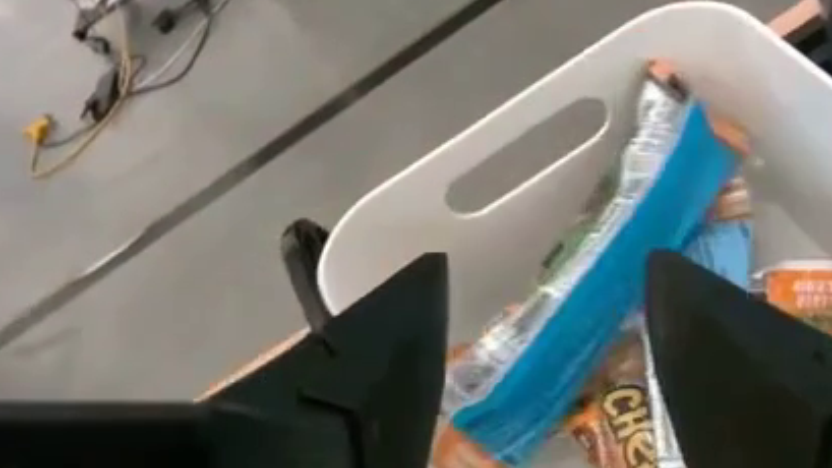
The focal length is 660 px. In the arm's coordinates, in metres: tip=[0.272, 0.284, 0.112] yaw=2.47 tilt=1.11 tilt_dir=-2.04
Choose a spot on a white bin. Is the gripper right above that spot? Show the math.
White bin: at (812, 163)
Going straight down, the gripper lands at: (658, 448)
Offset right in the image ~ 0.057 m
Offset up in the image ~ 0.062 m
Image right, in the arm's axes = (cos(yaw), sin(yaw)) = (cos(2.47), sin(2.47)) = (-0.783, 0.622)
Image up, in the arm's axes = (-sin(yaw), cos(yaw)) = (-0.622, -0.783)
Move = offset right * image right + offset up * image up = 0.057 * (-0.783, 0.622) + 0.062 * (-0.622, -0.783) = (-0.083, -0.013) m
Goal = tip + move = (0.272, 0.284) + (-0.083, -0.013) = (0.189, 0.271) m
Distance to move = sqrt((-0.083)**2 + (-0.013)**2) = 0.084 m
Lined up (within 0.02 m)? 0.084 >= 0.02, so no
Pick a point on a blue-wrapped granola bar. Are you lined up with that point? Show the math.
Blue-wrapped granola bar: at (619, 265)
Going straight down, the gripper lands at: (658, 448)
Offset right in the image ~ 0.001 m
Offset up in the image ~ 0.044 m
Image right, in the arm's axes = (cos(yaw), sin(yaw)) = (cos(2.47), sin(2.47)) = (-0.783, 0.622)
Image up, in the arm's axes = (-sin(yaw), cos(yaw)) = (-0.622, -0.783)
Move = offset right * image right + offset up * image up = 0.001 * (-0.783, 0.622) + 0.044 * (-0.622, -0.783) = (-0.028, -0.034) m
Goal = tip + move = (0.272, 0.284) + (-0.028, -0.034) = (0.244, 0.250) m
Distance to move = sqrt((-0.028)**2 + (-0.034)**2) = 0.044 m
Lined up (within 0.02 m)? 0.044 >= 0.02, so no
